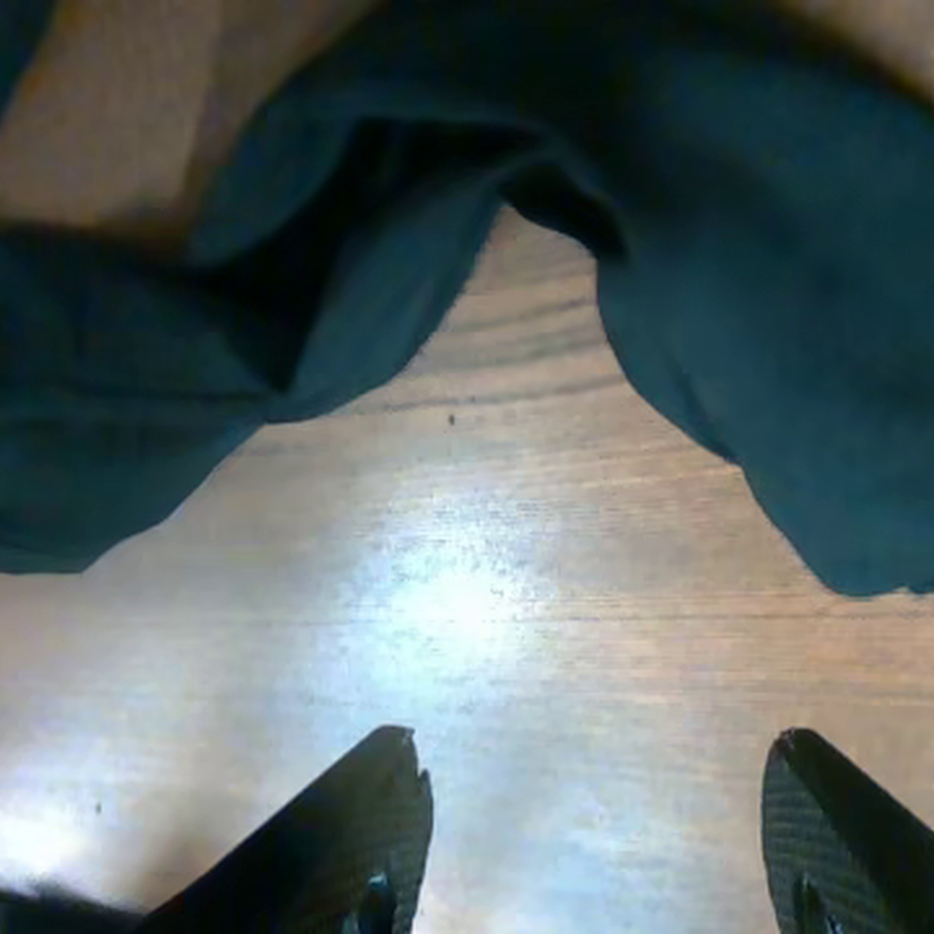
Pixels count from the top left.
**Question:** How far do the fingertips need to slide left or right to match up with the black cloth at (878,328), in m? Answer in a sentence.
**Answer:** Laterally, the black cloth at (878,328) lies away from the gripper tips by 0.056 meters to the right.

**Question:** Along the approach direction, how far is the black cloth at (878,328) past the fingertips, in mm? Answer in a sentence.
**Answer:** Ignoring sideways offset, the black cloth at (878,328) is ahead of the fingertips along the gripper's pointing direction by 90 millimeters.

